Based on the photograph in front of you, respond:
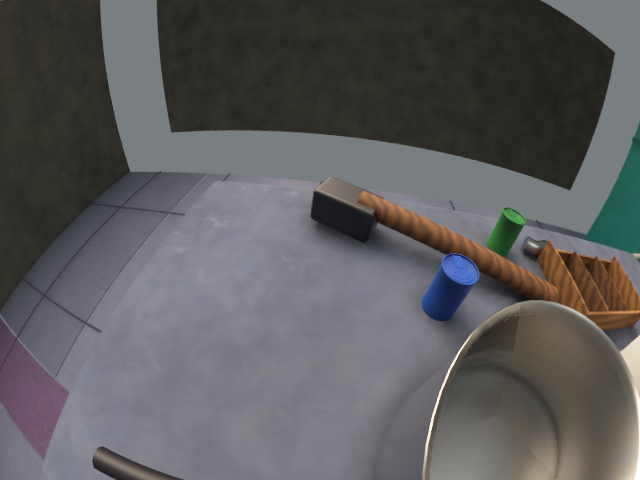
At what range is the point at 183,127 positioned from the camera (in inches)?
136.01

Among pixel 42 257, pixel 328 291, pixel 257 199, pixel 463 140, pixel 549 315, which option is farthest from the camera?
pixel 463 140

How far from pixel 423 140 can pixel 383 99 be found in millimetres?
768

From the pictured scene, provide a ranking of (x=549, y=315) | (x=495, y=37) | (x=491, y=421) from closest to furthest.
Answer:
1. (x=549, y=315)
2. (x=491, y=421)
3. (x=495, y=37)

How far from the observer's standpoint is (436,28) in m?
2.108

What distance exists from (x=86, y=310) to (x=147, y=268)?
1.408 meters

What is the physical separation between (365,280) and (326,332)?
0.113 meters

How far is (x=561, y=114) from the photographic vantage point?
2254 mm

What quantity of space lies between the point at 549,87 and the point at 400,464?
4.255 metres

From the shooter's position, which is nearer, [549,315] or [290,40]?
[549,315]

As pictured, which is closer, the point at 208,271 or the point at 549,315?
the point at 549,315

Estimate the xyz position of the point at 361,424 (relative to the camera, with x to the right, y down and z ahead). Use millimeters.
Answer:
(47, 210, 241)

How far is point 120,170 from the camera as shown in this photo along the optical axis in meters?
2.328

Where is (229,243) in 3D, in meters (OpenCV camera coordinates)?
(-0.166, 0.006, 0.456)

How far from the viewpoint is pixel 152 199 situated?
2022 millimetres

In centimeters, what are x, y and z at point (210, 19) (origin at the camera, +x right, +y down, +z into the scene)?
(-143.6, -289.1, 232.4)

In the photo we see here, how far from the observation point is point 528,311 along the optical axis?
0.639ft

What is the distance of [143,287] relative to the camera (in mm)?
365

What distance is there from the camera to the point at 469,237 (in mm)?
500

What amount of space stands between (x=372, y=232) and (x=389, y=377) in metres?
0.281

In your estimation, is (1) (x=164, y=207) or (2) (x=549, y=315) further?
(1) (x=164, y=207)

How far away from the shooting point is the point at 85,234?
1.627 metres

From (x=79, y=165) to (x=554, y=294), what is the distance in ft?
10.648
